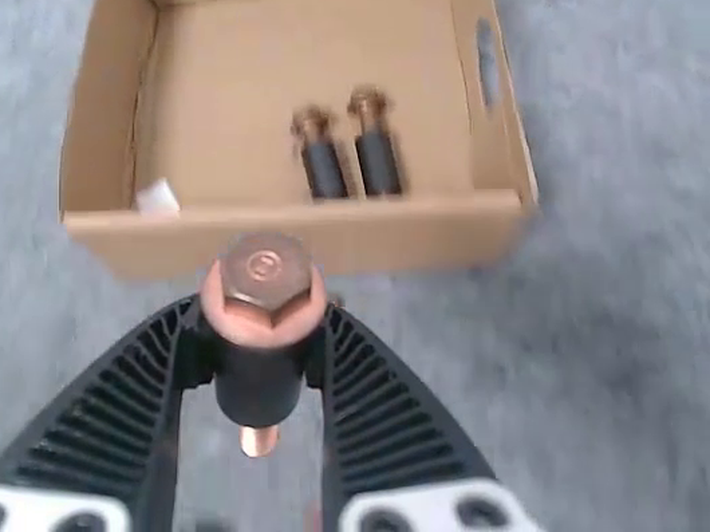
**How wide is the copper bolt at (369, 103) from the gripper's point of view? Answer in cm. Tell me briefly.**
The copper bolt at (369, 103): about 2.0 cm.

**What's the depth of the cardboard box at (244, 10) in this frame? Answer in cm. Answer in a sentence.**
That's 37.4 cm.

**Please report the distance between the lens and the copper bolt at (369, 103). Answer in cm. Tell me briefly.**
Roughly 31.7 cm.

